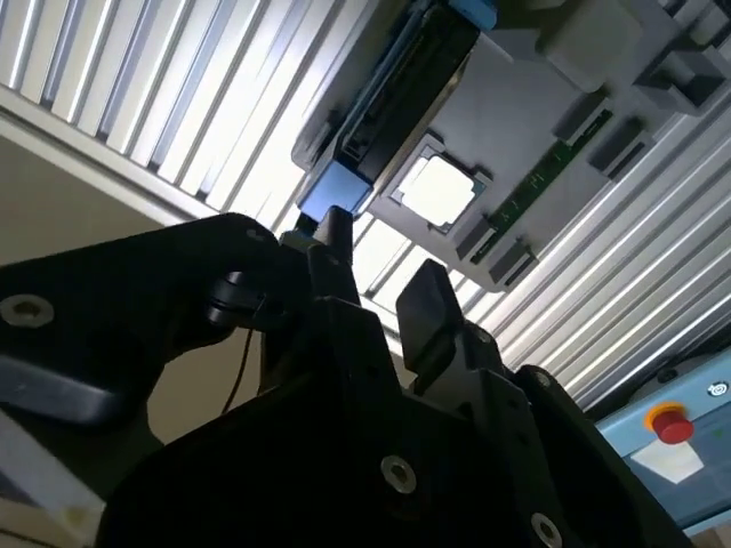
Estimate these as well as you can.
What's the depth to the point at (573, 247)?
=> ~0.369 metres
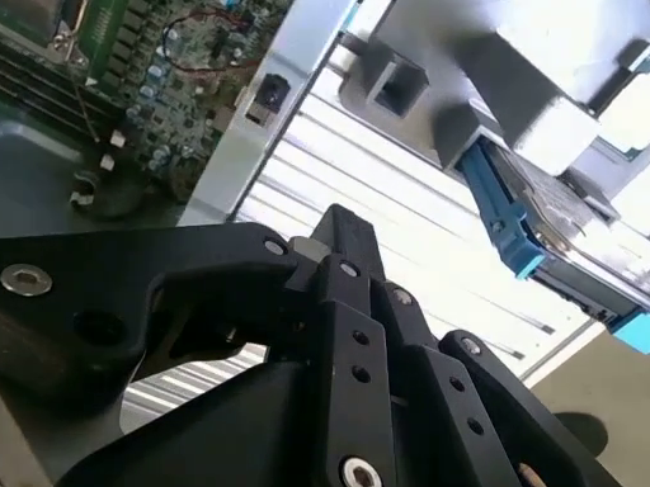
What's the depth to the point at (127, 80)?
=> ~0.324 metres
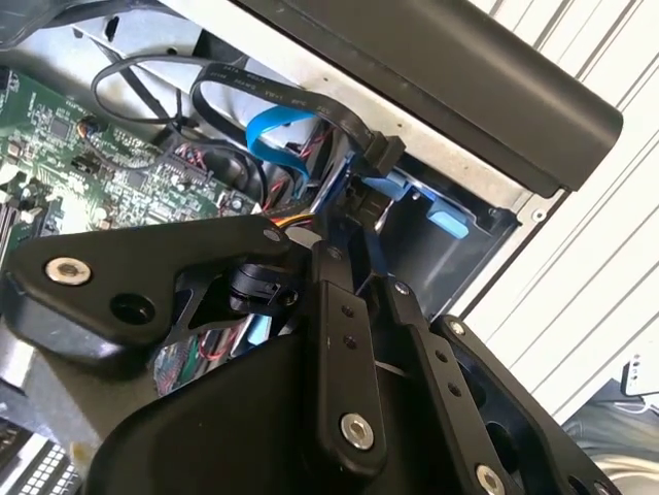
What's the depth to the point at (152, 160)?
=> ~0.291 metres
